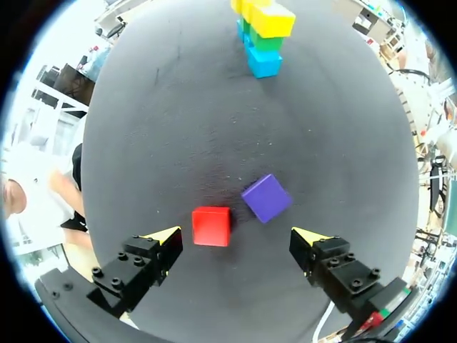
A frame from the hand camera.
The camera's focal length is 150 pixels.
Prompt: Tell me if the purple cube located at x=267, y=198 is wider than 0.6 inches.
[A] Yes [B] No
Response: A

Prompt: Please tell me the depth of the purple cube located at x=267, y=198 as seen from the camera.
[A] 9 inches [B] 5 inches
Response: B

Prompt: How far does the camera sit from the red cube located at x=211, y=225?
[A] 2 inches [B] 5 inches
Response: B

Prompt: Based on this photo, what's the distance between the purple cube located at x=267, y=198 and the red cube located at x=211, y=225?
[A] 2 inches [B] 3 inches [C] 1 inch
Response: A

